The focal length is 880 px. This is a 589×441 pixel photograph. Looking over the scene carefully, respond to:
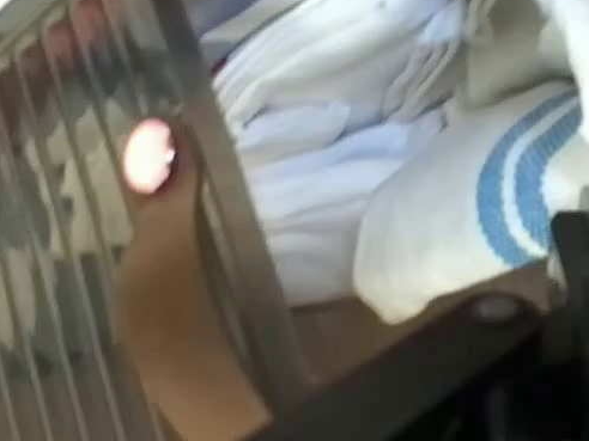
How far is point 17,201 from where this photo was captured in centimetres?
24.2

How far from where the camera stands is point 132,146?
20.1 cm

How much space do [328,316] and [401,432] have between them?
381mm

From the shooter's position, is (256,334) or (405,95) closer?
(256,334)

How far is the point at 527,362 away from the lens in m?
0.115

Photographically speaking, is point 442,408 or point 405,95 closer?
point 442,408

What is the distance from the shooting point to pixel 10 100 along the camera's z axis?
0.243 meters

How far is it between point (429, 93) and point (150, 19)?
0.515ft

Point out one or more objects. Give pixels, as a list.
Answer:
- blue-striped cloth [468,204]

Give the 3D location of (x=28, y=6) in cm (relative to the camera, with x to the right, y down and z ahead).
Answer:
(-6.6, -5.4, 23.3)

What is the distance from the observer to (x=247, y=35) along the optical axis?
30.3cm

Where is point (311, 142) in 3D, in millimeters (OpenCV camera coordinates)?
(7, -31, 357)

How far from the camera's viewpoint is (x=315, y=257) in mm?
383

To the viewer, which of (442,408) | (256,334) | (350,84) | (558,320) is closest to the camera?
(442,408)

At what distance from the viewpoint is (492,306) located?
0.118 m

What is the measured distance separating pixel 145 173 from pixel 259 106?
141mm

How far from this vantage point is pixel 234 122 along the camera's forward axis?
0.331 metres

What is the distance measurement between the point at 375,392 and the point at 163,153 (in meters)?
0.103
